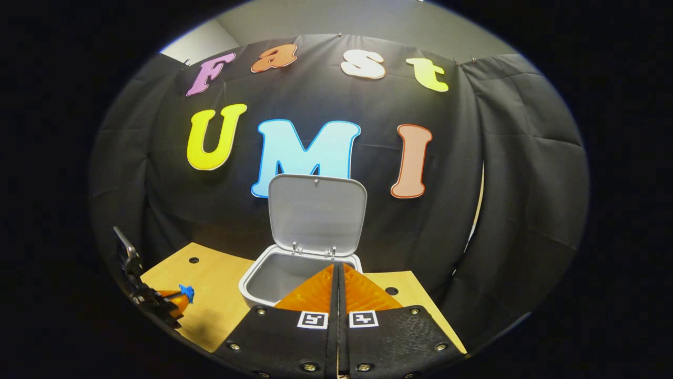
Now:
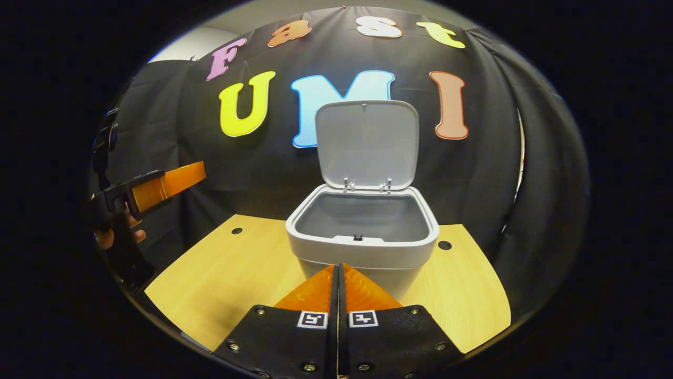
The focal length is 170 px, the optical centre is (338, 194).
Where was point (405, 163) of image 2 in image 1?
[350, 234]
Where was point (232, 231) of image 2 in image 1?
[190, 260]
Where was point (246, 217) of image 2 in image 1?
[203, 247]
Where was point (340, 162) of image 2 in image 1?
[290, 228]
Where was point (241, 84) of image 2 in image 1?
[213, 111]
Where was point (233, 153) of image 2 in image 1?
[195, 185]
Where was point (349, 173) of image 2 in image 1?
[298, 238]
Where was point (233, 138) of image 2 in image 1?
[196, 170]
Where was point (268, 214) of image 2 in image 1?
[224, 249]
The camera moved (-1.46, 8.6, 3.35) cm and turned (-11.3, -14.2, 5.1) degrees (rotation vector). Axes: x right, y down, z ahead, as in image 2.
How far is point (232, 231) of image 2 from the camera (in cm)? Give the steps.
In image 1: (190, 260)
Lens distortion: too large to triangulate
Estimated depth ≈ 63.7 cm
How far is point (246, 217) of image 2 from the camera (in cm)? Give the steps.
In image 1: (203, 247)
Lens distortion: too large to triangulate
Estimated depth ≈ 76.0 cm
